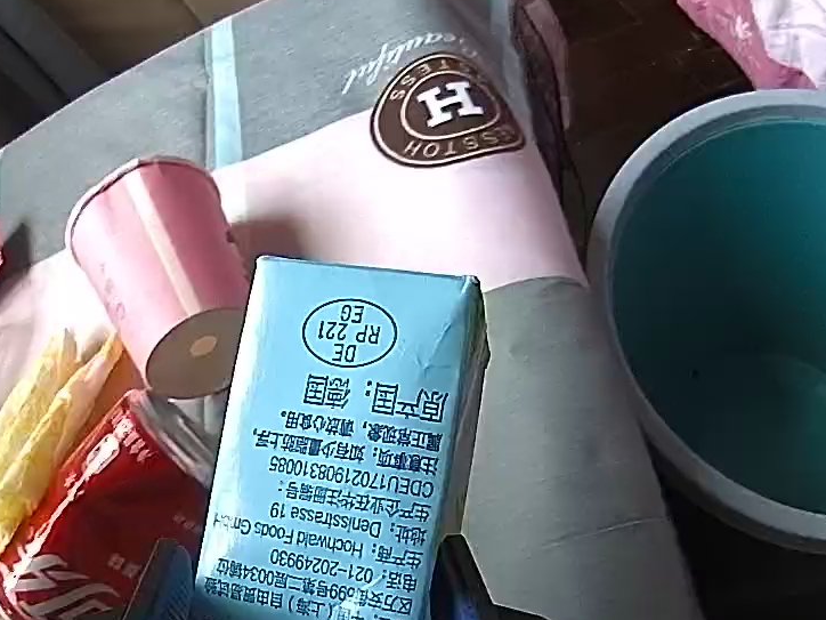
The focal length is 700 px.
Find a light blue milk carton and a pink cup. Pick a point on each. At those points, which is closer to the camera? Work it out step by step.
Light blue milk carton: pixel (323, 562), depth ≈ 10.3 cm
Pink cup: pixel (161, 287), depth ≈ 25.6 cm
Compare the depths: 10.3 < 25.6
Closer to the camera: light blue milk carton
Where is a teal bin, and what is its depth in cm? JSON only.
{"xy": [825, 322], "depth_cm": 38.5}
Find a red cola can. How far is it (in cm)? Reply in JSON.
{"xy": [83, 548], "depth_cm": 22.9}
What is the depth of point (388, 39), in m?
0.349
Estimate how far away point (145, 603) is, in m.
0.098
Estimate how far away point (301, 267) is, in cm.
11.4
